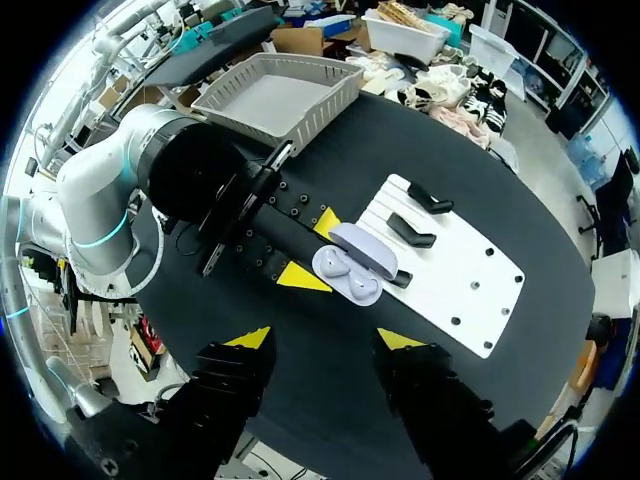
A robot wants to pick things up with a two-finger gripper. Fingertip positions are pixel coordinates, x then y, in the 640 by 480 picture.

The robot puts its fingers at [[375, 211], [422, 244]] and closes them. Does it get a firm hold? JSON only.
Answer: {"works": false, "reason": "finger_hits_object"}

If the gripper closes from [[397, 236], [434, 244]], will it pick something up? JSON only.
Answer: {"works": false, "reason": "slips"}

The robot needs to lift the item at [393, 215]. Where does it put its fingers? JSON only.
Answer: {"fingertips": [[399, 247], [414, 223]]}

